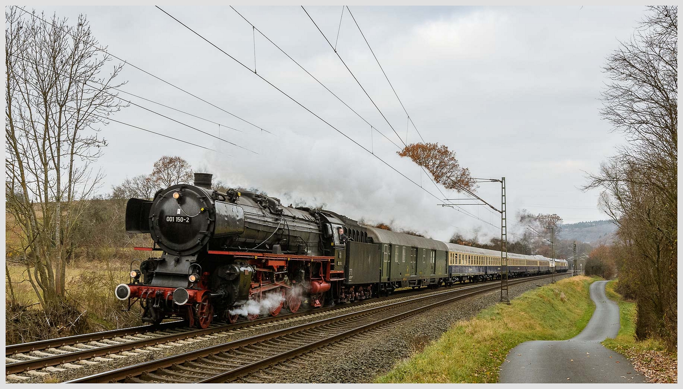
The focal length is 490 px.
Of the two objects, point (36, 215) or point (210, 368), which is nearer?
point (210, 368)

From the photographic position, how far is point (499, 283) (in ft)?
133

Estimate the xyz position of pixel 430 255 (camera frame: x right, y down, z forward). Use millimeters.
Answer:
(5380, 3666, 29766)

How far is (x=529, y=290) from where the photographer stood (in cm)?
3359

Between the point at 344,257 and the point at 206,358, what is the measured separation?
10.1 m

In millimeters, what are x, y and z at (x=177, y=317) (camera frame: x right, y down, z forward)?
(-4048, 3032, 12180)

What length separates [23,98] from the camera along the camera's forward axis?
10.9 m

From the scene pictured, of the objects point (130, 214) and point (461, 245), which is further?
point (461, 245)

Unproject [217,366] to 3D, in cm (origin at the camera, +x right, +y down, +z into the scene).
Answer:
(-206, 286, 819)

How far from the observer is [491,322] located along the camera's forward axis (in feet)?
51.1

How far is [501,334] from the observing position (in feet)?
46.1

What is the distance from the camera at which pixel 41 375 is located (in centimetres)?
715

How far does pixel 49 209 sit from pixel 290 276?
686 centimetres

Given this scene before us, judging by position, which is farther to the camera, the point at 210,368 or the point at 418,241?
the point at 418,241

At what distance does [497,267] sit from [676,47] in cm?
4096

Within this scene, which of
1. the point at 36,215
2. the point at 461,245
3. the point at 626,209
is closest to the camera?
the point at 36,215

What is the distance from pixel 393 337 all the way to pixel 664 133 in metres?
7.85

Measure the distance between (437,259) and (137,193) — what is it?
25.0m

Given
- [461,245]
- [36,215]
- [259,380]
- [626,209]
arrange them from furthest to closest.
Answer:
[461,245] > [626,209] > [36,215] > [259,380]

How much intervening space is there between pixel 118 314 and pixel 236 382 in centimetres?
637

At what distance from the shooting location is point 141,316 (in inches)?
492

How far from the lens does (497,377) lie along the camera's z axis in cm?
909

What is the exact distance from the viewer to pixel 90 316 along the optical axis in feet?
38.6
